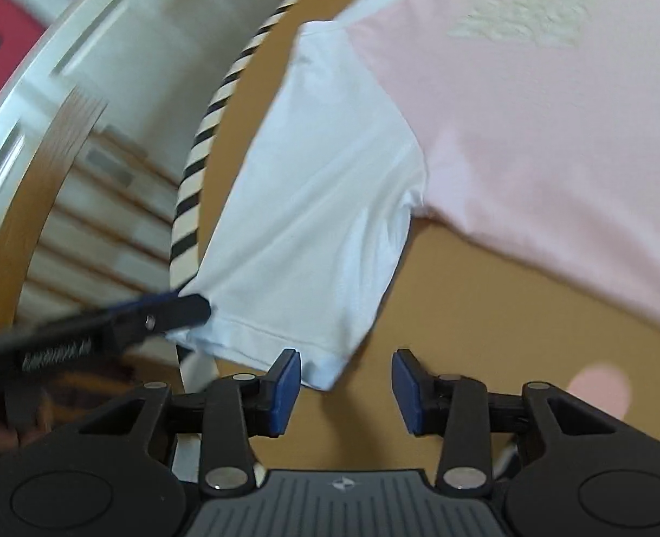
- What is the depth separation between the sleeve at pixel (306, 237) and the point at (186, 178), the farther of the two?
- about 13 cm
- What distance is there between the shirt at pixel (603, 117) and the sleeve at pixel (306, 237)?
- about 18 cm
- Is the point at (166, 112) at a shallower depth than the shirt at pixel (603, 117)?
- no
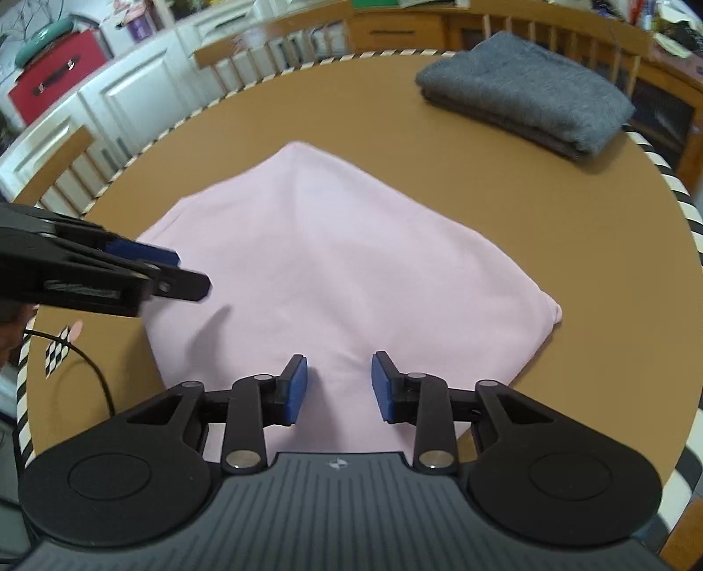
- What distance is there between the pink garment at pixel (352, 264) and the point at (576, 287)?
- about 15 cm
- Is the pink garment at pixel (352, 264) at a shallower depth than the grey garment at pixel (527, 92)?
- yes
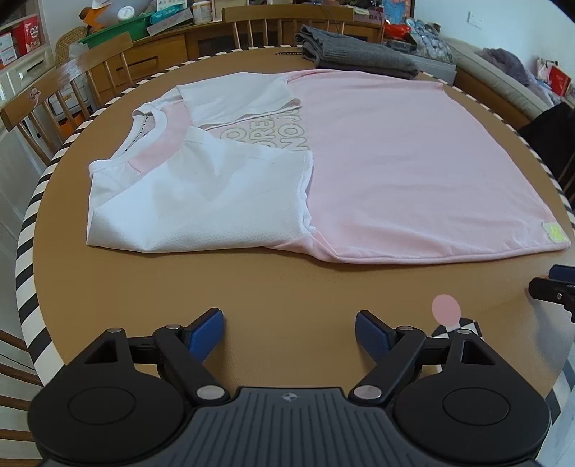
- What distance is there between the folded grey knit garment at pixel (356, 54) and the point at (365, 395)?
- about 56 cm
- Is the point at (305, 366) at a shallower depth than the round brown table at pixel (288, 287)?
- yes
